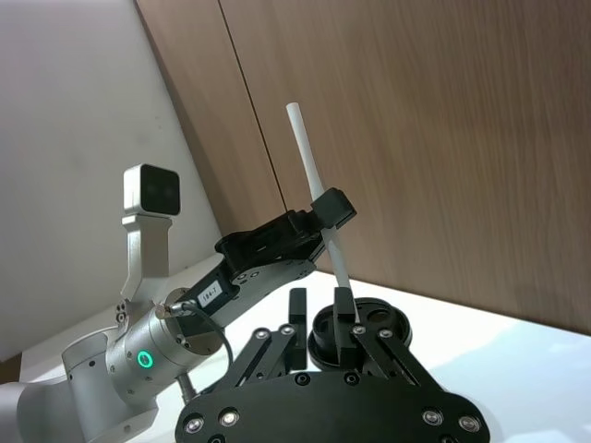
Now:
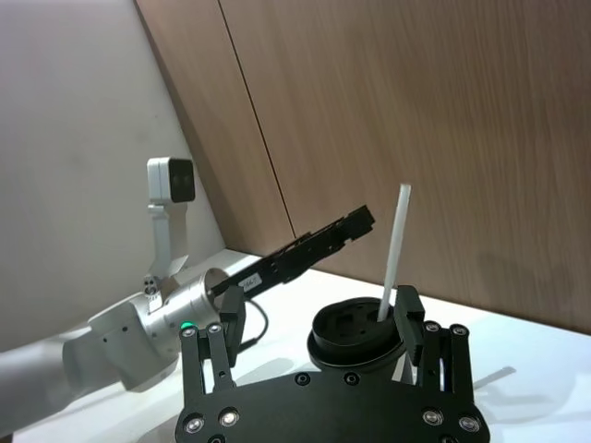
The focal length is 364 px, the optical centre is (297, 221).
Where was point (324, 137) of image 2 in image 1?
[324, 137]
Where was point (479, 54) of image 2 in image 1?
[479, 55]
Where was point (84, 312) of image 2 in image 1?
[84, 313]
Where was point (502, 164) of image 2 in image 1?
[502, 164]
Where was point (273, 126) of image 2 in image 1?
[273, 127]
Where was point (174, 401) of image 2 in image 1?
[174, 401]
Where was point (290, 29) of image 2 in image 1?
[290, 30]
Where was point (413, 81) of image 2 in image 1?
[413, 82]
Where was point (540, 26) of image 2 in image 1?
[539, 26]
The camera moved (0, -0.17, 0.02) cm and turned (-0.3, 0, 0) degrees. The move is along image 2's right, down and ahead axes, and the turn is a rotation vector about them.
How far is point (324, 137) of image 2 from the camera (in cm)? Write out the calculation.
Same point in image 1: (324, 137)
Lens distortion: small
Without the rotation = (324, 137) rotated by (0.3, 0, 0) degrees = (324, 135)
Shift in y = 135 - 137 = -2 px, too small to triangulate
Depth by eye ≈ 52.2 cm
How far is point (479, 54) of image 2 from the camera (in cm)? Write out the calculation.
Same point in image 1: (479, 55)
Lens distortion: small
Without the rotation = (479, 55) rotated by (0.3, 0, 0) degrees = (479, 53)
Shift in y = 53 - 54 = -1 px, too small to triangulate
Depth by eye ≈ 32.1 cm
